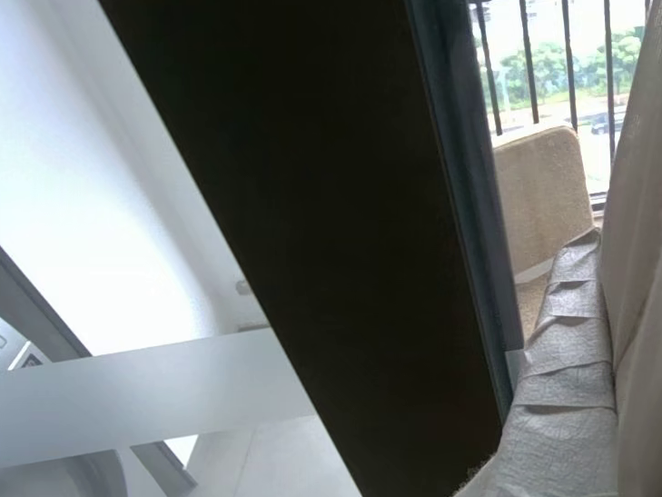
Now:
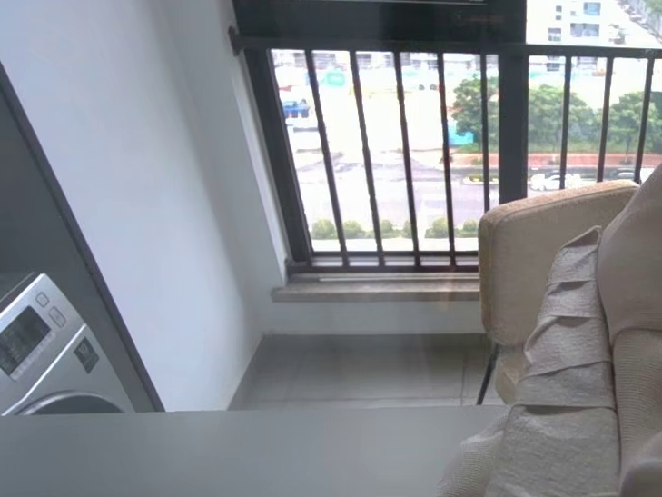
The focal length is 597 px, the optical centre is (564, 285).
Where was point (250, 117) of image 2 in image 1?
hidden
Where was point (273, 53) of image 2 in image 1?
hidden
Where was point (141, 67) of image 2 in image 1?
[43, 82]
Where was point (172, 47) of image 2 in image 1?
[72, 57]
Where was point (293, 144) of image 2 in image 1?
hidden
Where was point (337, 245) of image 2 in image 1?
hidden
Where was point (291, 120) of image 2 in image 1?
hidden
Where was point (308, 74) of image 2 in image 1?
hidden
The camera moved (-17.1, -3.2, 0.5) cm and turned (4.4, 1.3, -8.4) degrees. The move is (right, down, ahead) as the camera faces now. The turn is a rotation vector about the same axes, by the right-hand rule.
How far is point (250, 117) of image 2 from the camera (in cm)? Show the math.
Same point in image 1: hidden, so can't triangulate
Estimated depth ≈ 152.0 cm
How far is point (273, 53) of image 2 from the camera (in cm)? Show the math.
Same point in image 1: hidden, so can't triangulate
Estimated depth ≈ 148.1 cm
